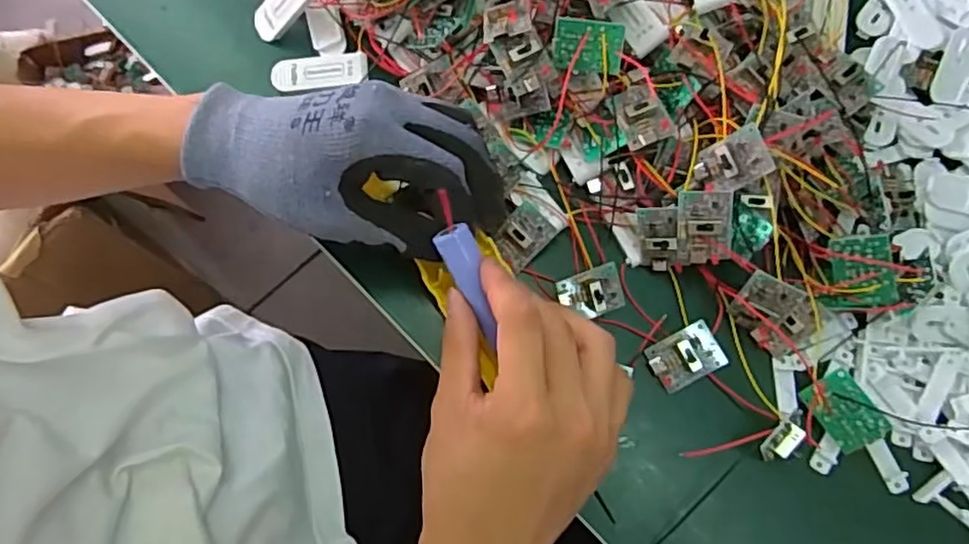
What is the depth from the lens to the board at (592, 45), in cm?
34.2
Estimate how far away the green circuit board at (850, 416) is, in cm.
32.1
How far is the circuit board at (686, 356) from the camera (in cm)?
33.9
